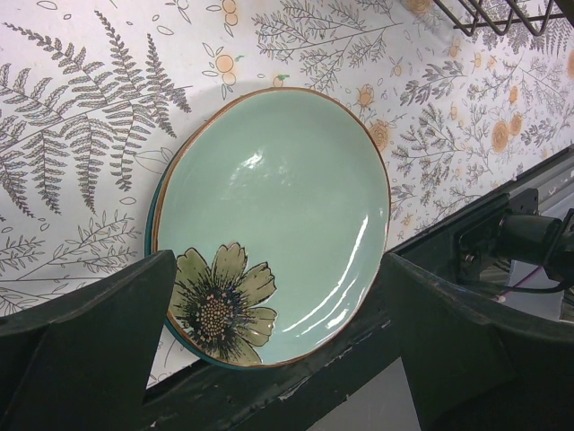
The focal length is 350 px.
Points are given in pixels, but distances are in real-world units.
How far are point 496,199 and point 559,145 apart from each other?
191mm

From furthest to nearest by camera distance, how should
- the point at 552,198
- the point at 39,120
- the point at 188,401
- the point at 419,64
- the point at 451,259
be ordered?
the point at 552,198
the point at 451,259
the point at 419,64
the point at 188,401
the point at 39,120

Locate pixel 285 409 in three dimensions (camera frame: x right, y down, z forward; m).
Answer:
(0.005, 0.172, 0.315)

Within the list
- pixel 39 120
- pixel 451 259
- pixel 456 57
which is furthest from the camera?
pixel 451 259

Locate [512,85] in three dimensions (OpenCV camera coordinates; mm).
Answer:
(291, -166, 435)

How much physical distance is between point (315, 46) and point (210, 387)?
27.8 centimetres

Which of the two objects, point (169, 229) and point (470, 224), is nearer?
point (169, 229)

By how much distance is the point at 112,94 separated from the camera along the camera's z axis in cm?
20.2

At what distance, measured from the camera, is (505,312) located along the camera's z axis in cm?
8.3

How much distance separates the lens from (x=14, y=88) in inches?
7.02

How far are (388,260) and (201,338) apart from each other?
141 mm

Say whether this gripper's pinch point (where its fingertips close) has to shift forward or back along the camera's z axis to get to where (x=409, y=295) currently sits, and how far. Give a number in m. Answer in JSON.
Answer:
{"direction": "back", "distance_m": 0.033}

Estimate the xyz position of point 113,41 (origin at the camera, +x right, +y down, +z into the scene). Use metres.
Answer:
(-0.095, -0.101, 0.198)

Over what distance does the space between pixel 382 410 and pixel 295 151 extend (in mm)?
322

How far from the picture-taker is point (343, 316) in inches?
11.63

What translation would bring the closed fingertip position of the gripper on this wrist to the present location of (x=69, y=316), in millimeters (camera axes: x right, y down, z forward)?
(-47, 4, -70)

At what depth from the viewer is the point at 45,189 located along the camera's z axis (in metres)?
0.192

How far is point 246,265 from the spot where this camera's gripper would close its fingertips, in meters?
0.106

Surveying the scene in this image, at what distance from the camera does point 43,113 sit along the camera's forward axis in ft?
0.611

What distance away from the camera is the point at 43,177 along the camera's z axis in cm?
19.1

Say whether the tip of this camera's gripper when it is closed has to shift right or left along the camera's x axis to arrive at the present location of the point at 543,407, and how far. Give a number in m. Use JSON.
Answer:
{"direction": "right", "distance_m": 0.047}

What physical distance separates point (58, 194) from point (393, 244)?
0.294m

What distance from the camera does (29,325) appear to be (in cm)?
7.1

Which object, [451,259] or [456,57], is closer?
[456,57]

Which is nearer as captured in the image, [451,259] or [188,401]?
[188,401]

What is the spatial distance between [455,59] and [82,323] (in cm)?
41.2

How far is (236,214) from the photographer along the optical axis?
0.798 ft
